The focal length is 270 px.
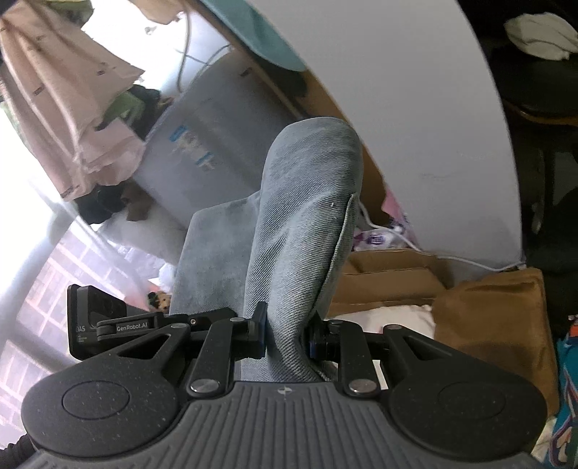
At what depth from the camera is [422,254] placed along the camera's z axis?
20.84 inches

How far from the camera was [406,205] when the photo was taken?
1.543ft

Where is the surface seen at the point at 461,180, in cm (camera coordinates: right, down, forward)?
(30.6, -11.3, 38.0)

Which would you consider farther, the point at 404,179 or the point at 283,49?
the point at 283,49

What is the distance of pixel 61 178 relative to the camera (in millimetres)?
664

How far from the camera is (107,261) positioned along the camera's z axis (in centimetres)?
103.6

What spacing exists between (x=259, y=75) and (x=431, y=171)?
63.6 cm

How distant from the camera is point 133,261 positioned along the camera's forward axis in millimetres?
1085

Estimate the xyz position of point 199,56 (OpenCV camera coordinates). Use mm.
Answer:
(-330, -730, 804)

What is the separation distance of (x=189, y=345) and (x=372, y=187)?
852 mm

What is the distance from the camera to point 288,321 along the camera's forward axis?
0.11 m

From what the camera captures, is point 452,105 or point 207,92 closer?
point 452,105

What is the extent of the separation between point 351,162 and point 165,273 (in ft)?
3.77

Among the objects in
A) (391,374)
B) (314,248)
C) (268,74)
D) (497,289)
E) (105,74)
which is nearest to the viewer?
(391,374)

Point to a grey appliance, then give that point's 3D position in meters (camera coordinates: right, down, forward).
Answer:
[202, 155], at (-0.220, -0.241, 0.667)

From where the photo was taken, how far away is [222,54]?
0.68 meters

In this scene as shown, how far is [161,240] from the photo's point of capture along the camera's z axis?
996mm

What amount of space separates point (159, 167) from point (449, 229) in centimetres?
79.3
